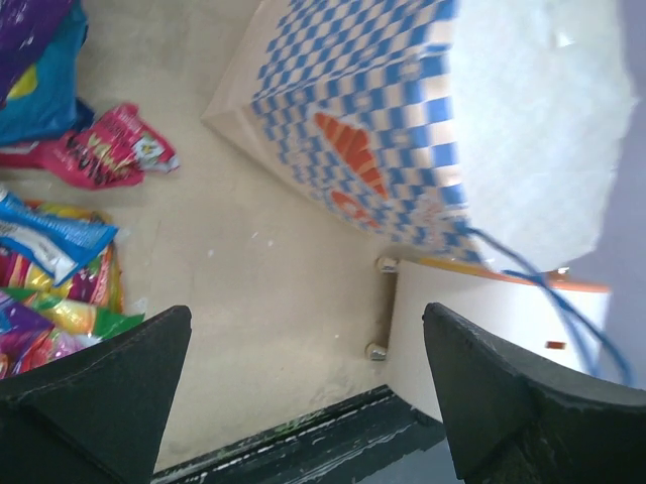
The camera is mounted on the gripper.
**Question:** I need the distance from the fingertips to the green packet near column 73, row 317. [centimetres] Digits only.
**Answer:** 25.0

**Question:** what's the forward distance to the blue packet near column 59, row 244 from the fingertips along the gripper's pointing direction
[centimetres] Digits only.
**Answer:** 11.4

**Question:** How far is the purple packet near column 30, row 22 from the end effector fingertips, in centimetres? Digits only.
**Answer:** 25.8

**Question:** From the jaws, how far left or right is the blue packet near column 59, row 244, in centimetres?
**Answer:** left 19.0

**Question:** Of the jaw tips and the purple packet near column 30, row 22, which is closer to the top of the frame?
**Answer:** the purple packet near column 30, row 22

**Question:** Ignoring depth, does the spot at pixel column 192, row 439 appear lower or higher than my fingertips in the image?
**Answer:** lower

